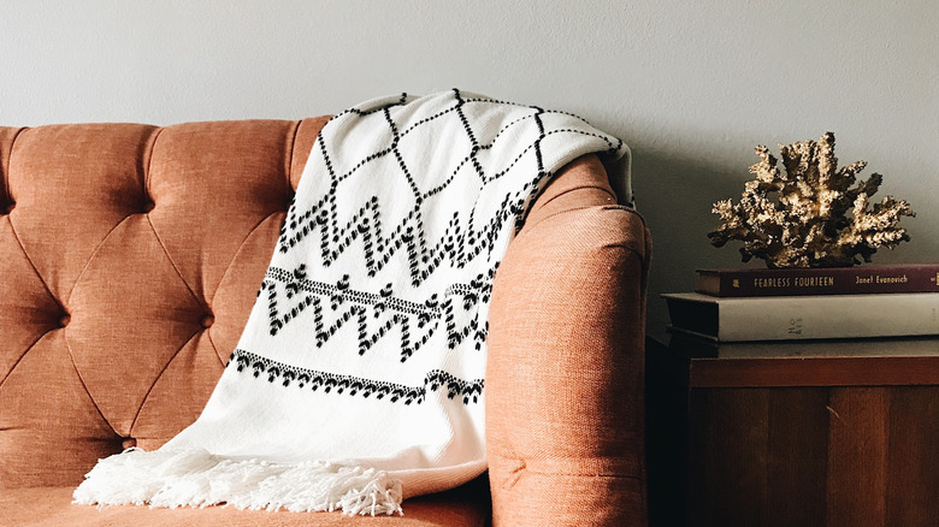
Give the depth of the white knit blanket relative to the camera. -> Somewhere near 37.9 in.
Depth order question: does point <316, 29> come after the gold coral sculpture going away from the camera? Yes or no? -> Yes.
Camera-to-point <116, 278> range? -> 40.0 in, roughly.
